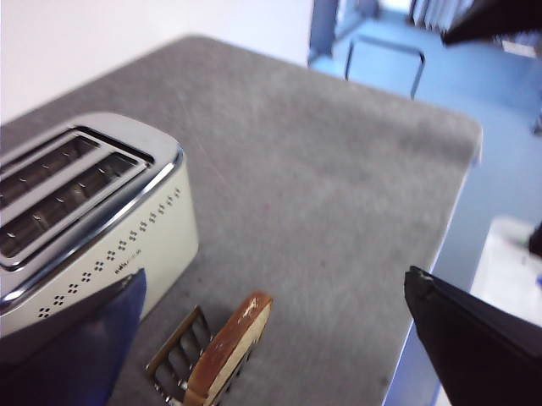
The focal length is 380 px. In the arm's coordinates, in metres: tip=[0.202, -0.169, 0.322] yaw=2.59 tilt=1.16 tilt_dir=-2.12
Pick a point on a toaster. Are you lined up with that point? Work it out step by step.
Toaster: at (96, 207)
Spot straight below the gripper: below the image
Error right in the image ~ -0.158 m
Error up in the image ~ 0.163 m
Image right, in the arm's axes = (cos(yaw), sin(yaw)) = (cos(2.59), sin(2.59)) = (-0.852, 0.524)
Image up, in the arm's axes = (-sin(yaw), cos(yaw)) = (-0.524, -0.852)
Move = error right * image right + error up * image up = -0.158 * (-0.852, 0.524) + 0.163 * (-0.524, -0.852) = (0.049, -0.222) m
New position = tip + move = (0.202, -0.169) + (0.049, -0.222) = (0.251, -0.391) m
Distance to move = sqrt(0.049**2 + (-0.222)**2) = 0.227 m
Lined up (within 0.02 m)? 0.227 >= 0.02, so no
